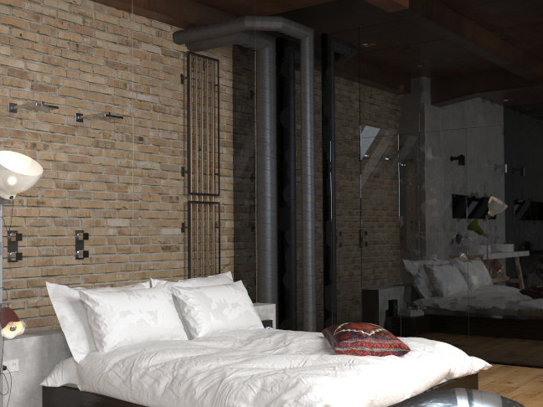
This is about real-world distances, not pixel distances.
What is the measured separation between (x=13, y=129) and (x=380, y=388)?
277 centimetres

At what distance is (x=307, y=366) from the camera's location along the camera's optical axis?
13.3 ft

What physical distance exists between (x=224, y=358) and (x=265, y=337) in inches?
30.5

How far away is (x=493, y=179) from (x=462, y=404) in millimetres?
5492

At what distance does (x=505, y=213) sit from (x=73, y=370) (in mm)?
3636

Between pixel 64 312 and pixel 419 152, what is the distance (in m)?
3.47

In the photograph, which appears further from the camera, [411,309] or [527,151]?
[411,309]

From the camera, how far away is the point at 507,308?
6068 mm

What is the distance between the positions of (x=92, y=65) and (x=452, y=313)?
11.7 feet

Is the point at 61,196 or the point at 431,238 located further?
the point at 431,238

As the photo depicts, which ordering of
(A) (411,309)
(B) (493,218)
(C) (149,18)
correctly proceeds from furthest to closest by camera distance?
1. (A) (411,309)
2. (B) (493,218)
3. (C) (149,18)

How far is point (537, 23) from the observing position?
5.98 meters

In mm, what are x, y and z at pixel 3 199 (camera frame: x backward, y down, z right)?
(-4239, -20, -1485)

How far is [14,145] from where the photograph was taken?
476 cm

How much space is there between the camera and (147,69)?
566 centimetres

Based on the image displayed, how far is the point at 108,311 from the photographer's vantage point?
4575mm

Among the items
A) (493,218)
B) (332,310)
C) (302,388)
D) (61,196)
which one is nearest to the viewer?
(302,388)

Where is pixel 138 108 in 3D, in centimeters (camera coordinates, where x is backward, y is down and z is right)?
(-557, -70, -98)

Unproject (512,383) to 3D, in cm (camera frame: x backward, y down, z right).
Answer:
(-529, 131, 175)

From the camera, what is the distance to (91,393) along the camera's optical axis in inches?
170

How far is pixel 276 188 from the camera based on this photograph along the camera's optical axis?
761 cm

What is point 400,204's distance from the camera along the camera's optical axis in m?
6.72
